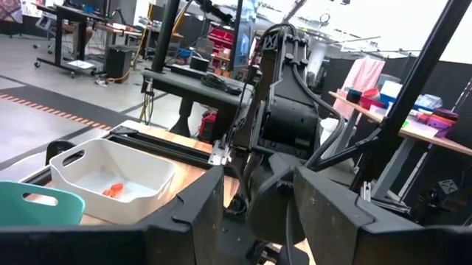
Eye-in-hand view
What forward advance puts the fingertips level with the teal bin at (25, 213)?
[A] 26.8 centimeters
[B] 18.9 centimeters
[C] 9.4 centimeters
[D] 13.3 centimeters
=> B
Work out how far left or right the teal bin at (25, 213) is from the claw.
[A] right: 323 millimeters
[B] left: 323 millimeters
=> B
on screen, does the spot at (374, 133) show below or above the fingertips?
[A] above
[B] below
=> A
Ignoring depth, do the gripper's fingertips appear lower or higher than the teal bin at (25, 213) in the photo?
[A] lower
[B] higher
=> B
